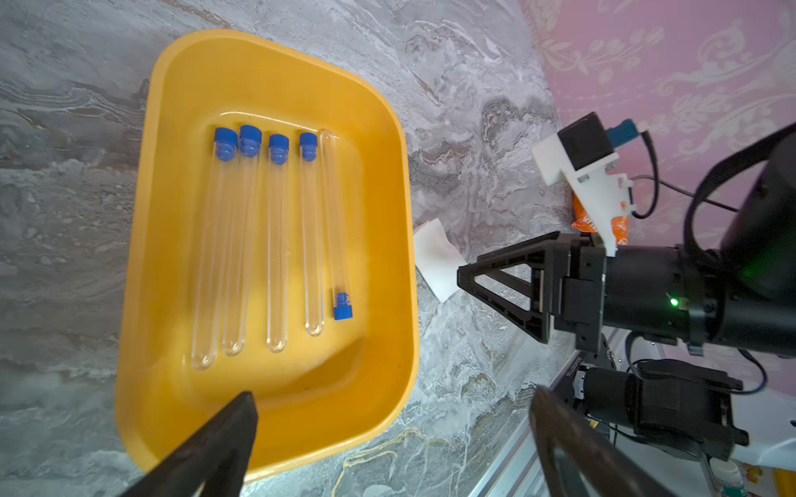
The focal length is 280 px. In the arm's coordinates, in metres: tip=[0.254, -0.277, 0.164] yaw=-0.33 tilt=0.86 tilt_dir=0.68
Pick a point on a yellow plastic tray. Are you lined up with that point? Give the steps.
Yellow plastic tray: at (333, 389)
Spot straight below the gripper: (294, 353)
Error right in the image ≈ 0.030 m
Error up in the image ≈ -0.027 m
Image right, in the arm's axes = (cos(yaw), sin(yaw)) = (cos(-0.33), sin(-0.33)) = (0.946, -0.324)
Image up, in the arm's axes = (-sin(yaw), cos(yaw)) = (0.324, 0.946)
Move = error right * image right + error up * image up = 0.030 * (0.946, -0.324) + (-0.027) * (0.324, 0.946) = (0.020, -0.035) m
Goal = tip + move = (0.254, -0.277) + (0.020, -0.035) = (0.274, -0.312) m
Distance to move = sqrt(0.020^2 + (-0.035)^2) = 0.040 m
Lined up (within 0.02 m)? 0.040 >= 0.02, so no
